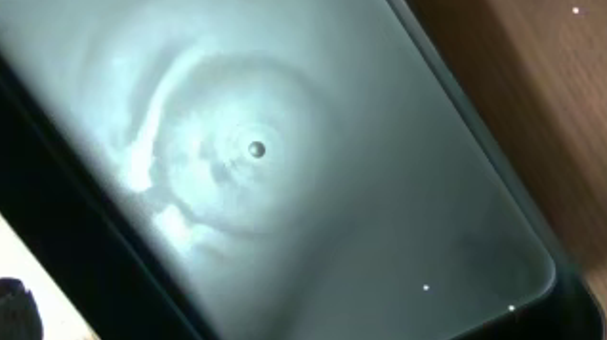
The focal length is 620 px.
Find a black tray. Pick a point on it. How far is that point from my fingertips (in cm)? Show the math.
Where the fingertips would meet: pixel (313, 307), depth ≈ 9.5 cm
Black tray: pixel (165, 62), depth ≈ 27.1 cm
Ahead = object depth - fingertip depth = 27.1 - 9.5 = 17.6 cm
Right of the fingertips ≈ -6.6 cm
Down from the fingertips ≈ -4.5 cm
Distance = √(ahead² + right² + down²) = √(17.6² + (-6.6)² + (-4.5)²) = 19.3 cm
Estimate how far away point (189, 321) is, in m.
0.30
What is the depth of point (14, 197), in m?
0.27
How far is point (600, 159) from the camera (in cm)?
25.7
